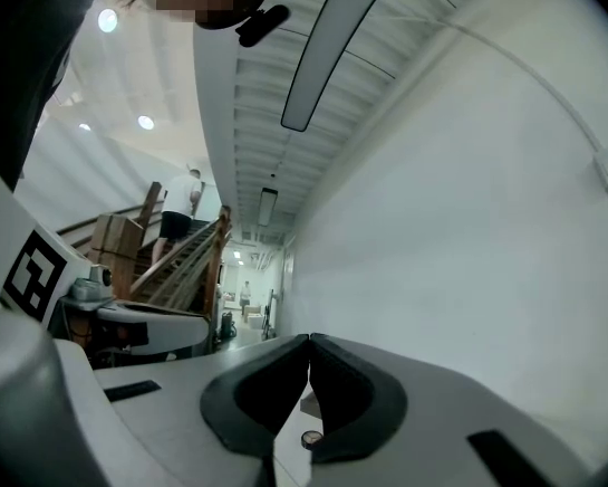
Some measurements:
Operator: Which one's nearer, pixel 307,264 or pixel 228,255?
Robot: Pixel 307,264.
Operator: Which one's nearer, pixel 463,218 or pixel 282,152?
Robot: Pixel 463,218.
Operator: Which one's nearer, pixel 365,134 or pixel 247,125?
Robot: Pixel 365,134.
Operator: Estimate the camera's range to pixel 407,274. Measure in m.
Robot: 0.70 metres.
Operator: How far does pixel 307,264 sit from pixel 228,255 (m)?
Robot: 3.01 metres.
Operator: Please determine how far apart pixel 247,125 and pixel 365,134 are. Measure in m.
Robot: 1.39 metres.
